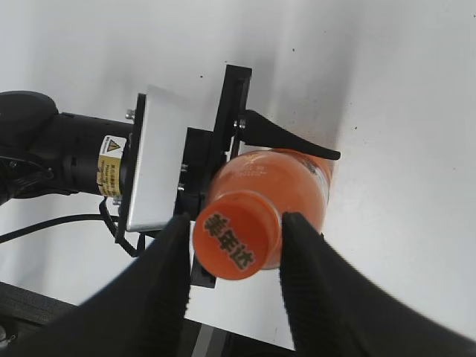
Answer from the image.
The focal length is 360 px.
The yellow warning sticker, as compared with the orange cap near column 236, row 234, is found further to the left in the image.
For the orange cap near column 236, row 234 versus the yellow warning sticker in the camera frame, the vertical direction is down.
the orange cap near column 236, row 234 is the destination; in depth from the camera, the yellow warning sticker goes closer
